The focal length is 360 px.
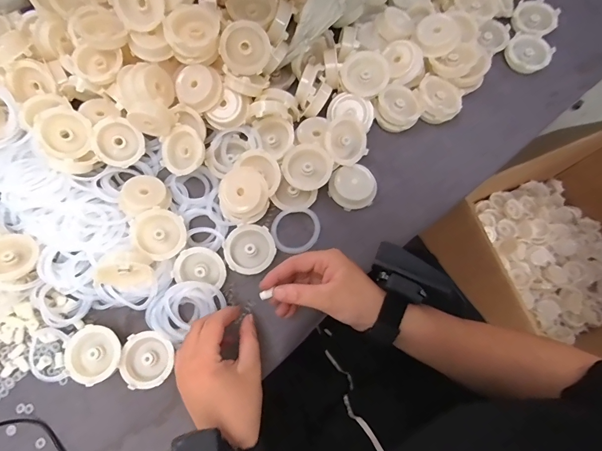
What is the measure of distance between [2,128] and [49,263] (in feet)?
0.56

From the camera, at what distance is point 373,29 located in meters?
0.44

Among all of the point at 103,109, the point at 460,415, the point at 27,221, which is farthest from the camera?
the point at 103,109

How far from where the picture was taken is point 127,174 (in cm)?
42.5

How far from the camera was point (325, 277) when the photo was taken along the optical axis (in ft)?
1.07

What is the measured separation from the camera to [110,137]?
0.40 metres

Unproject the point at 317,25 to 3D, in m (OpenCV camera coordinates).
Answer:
(0.018, -0.219, 0.394)

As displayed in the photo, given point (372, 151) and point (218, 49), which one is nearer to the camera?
point (218, 49)

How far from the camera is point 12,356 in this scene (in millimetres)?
362

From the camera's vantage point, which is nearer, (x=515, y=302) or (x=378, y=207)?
(x=378, y=207)

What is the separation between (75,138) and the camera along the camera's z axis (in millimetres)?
399

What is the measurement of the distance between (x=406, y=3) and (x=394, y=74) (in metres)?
0.12

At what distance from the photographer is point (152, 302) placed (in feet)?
1.19

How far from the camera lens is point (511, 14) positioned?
18.89 inches

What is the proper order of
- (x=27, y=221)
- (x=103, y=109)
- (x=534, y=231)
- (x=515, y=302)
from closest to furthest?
(x=27, y=221) → (x=103, y=109) → (x=515, y=302) → (x=534, y=231)

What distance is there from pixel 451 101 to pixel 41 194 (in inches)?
18.64

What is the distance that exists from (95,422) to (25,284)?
0.528ft

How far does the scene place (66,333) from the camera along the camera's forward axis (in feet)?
1.21

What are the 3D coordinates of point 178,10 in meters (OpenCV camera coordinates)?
(-0.129, -0.224, 0.373)

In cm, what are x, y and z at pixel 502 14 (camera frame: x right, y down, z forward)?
(26.5, -27.7, 47.4)

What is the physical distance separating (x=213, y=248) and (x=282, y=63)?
0.23 m

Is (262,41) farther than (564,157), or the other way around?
(564,157)

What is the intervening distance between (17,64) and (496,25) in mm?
586
